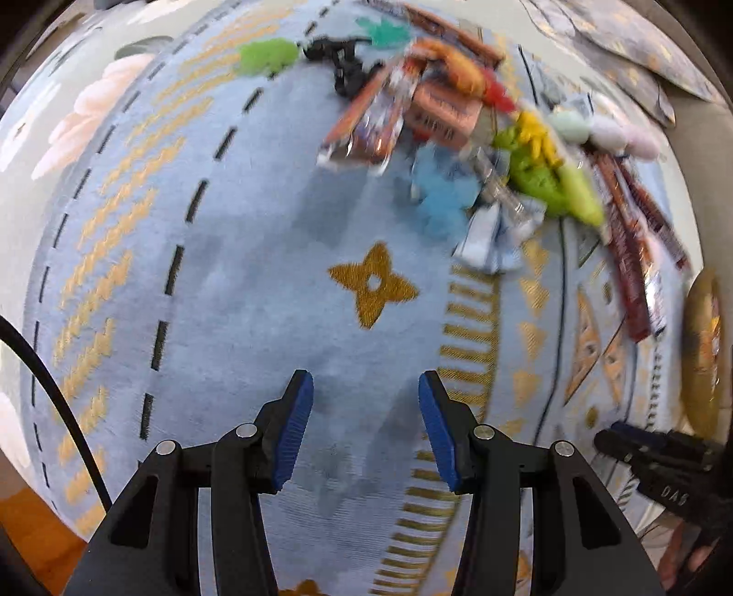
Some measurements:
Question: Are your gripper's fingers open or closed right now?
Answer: They are open, with a clear gap between the two blue-tipped fingers.

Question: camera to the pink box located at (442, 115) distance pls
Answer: around 12.4 cm

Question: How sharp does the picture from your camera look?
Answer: It looks somewhat soft and smeared, with little fine detail on the small items.

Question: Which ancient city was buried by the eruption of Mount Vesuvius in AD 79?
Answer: The Roman city of Pompeii was buried by that eruption.

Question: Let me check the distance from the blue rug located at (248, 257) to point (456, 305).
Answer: around 10.8 cm

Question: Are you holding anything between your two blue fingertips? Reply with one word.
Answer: No

